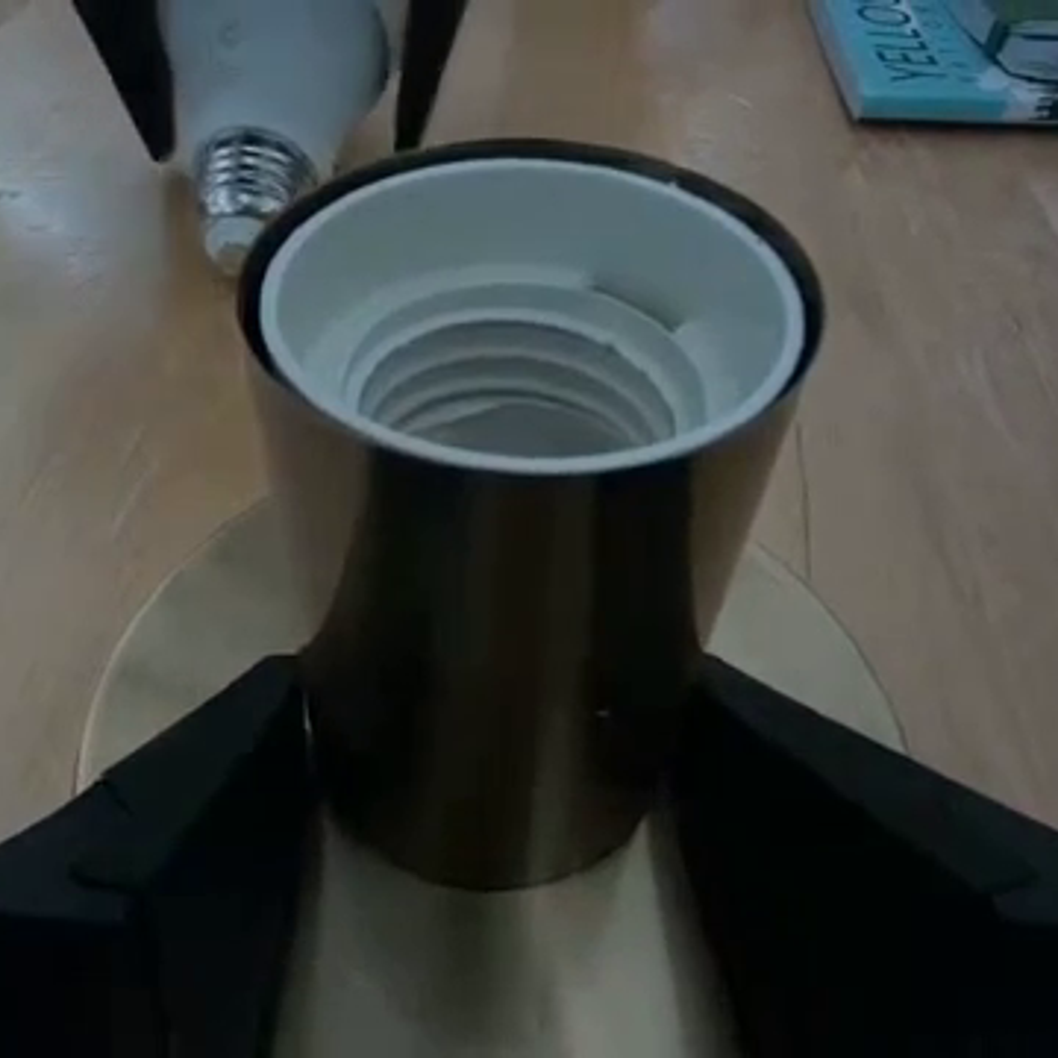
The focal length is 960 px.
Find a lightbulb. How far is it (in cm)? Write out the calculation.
Pixel: (280, 60)
Edge pixels: (181, 139), (364, 113)
Size in the image = sqrt((364 - 181)^2 + (139 - 113)^2) = 185 px
Physical size ≈ 4.1 cm
Depth = focal length * physical size / size in the image = 960 * 4.1 / 185 = 21.3 cm
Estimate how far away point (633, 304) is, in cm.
8.3
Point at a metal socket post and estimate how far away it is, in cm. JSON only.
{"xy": [533, 318], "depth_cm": 8.5}
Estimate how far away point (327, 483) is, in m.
0.07
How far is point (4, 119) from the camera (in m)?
0.27
